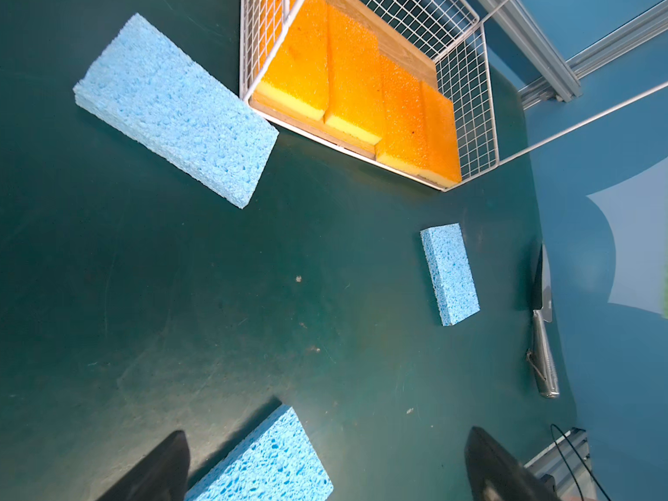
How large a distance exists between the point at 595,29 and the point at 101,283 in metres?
0.847

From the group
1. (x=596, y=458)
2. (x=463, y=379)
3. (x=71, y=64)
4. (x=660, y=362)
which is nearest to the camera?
(x=71, y=64)

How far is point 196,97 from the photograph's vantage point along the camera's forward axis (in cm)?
21.7

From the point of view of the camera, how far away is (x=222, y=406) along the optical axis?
7.92 inches

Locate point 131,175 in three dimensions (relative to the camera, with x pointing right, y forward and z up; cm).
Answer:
(-13.7, 19.6, 4.7)

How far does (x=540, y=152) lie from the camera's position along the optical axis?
2.235 feet

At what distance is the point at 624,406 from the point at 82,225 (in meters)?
0.850

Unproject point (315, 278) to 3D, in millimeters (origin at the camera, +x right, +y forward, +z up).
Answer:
(-18, 268, -25)

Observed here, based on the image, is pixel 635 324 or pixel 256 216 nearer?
pixel 256 216

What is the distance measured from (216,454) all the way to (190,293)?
0.347ft

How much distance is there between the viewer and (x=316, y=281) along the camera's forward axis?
10.54 inches

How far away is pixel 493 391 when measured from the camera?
41.6 centimetres

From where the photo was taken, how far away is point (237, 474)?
0.607ft

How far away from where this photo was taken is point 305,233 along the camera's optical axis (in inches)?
10.63

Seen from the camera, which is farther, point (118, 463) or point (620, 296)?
point (620, 296)

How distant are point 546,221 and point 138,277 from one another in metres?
0.769

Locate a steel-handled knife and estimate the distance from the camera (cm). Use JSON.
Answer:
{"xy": [543, 347], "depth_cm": 49.3}

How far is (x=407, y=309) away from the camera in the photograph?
13.21 inches
